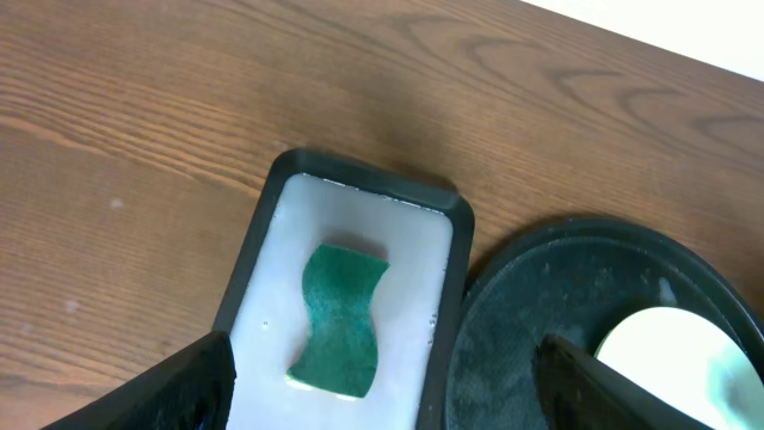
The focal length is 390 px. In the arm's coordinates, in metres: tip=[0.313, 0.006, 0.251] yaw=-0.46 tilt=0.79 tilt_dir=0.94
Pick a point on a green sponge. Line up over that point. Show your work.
Green sponge: at (336, 366)
Spot straight below the gripper: (331, 346)
Offset right in the image ~ 0.004 m
Offset up in the image ~ -0.015 m
Image right, in the arm's axes = (cos(yaw), sin(yaw)) = (cos(-0.46), sin(-0.46)) = (0.896, -0.444)
Image up, in the arm's axes = (-sin(yaw), cos(yaw)) = (0.444, 0.896)
Move = offset right * image right + offset up * image up = 0.004 * (0.896, -0.444) + (-0.015) * (0.444, 0.896) = (-0.003, -0.015) m
Target = tip + move = (0.313, 0.006) + (-0.003, -0.015) = (0.310, -0.009) m
Length of the move = sqrt((-0.003)**2 + (-0.015)**2) = 0.015 m
Lined up to begin with (within 0.02 m)? 0.015 < 0.02, so yes
